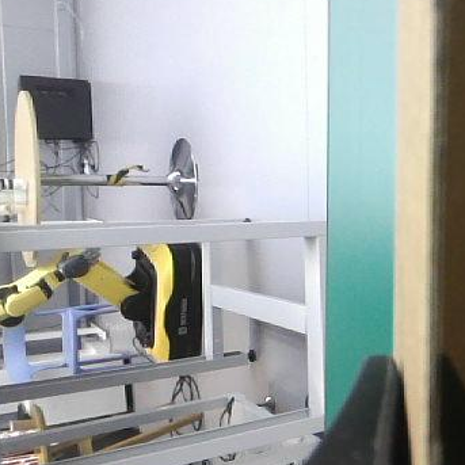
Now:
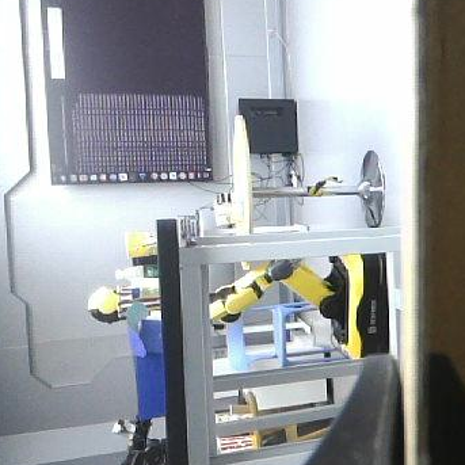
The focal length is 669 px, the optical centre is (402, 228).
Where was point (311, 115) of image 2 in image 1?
[109, 99]
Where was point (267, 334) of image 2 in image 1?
[54, 341]
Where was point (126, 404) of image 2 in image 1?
out of view
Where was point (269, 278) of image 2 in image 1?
[60, 276]
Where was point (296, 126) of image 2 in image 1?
[90, 110]
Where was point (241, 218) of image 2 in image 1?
[26, 208]
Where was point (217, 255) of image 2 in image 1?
[2, 243]
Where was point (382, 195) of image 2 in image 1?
[195, 187]
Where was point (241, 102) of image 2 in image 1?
[23, 79]
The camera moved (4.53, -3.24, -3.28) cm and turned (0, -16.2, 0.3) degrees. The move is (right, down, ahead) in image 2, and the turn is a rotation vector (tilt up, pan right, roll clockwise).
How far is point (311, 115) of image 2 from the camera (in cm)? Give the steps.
Match in image 1: (109, 99)
Lens distortion: small
Without the rotation = (109, 99) rotated by (0, 16.2, -0.3) degrees = (314, 110)
Parallax in y = 110 - 115 = -5 px, too small to triangulate
Depth by eye ≈ 521.1 cm
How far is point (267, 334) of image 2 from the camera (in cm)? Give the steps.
Match in image 1: (54, 341)
Lens distortion: small
Without the rotation = (54, 341) rotated by (0, 16.2, -0.3) degrees = (269, 331)
Parallax in y = 331 - 334 = -3 px, too small to triangulate
Depth by eye ≈ 555.8 cm
